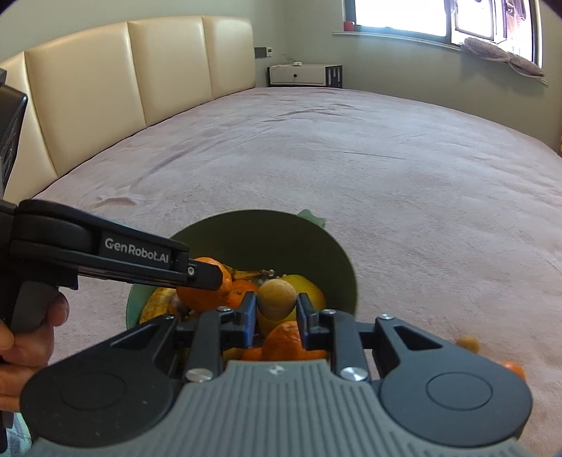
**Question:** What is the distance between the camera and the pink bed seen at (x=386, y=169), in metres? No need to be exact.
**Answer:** Looking through the camera, the pink bed seen at (x=386, y=169) is about 0.49 metres away.

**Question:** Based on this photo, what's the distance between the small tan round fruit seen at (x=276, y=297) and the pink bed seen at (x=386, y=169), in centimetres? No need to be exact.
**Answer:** The estimated distance from the pink bed seen at (x=386, y=169) to the small tan round fruit seen at (x=276, y=297) is 45 centimetres.

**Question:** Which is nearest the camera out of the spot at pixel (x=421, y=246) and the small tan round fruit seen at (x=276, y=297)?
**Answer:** Between the small tan round fruit seen at (x=276, y=297) and the spot at pixel (x=421, y=246), the nearer to the camera turns out to be the small tan round fruit seen at (x=276, y=297).

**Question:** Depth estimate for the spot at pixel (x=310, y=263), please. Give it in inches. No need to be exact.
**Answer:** From the viewpoint of this photo, the spot at pixel (x=310, y=263) is 10 inches away.

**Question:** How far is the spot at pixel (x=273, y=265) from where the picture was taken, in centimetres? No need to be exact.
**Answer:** The spot at pixel (x=273, y=265) appears at a camera distance of 29 centimetres.

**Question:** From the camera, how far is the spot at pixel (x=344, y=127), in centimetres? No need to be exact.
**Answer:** Along the camera's viewing axis, the spot at pixel (x=344, y=127) is 72 centimetres out.

